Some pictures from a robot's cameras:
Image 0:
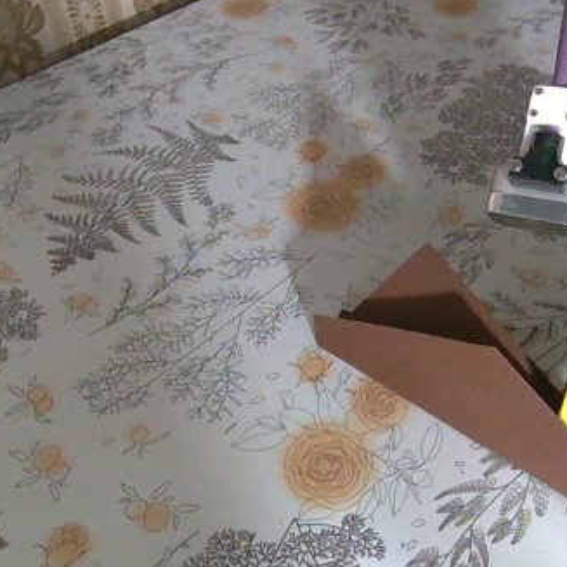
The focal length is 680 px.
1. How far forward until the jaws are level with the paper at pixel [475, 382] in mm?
175 mm.
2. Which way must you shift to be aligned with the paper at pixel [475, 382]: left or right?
Right.
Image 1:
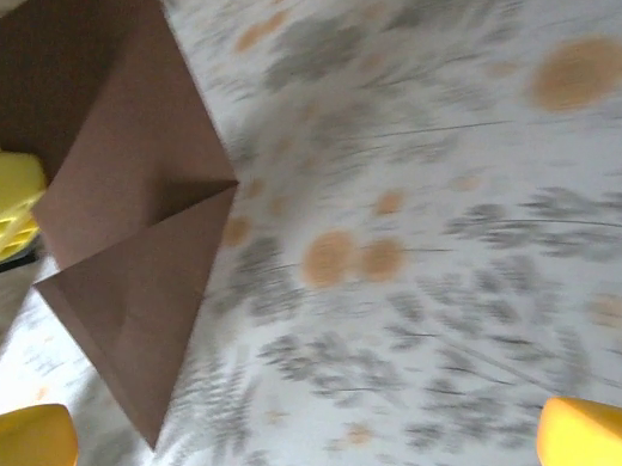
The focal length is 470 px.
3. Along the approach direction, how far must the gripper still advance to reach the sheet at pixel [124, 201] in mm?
106 mm.
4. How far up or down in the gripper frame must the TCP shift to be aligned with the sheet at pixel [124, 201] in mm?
Up: 10 mm.
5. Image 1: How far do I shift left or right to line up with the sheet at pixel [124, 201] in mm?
Left: 70 mm.
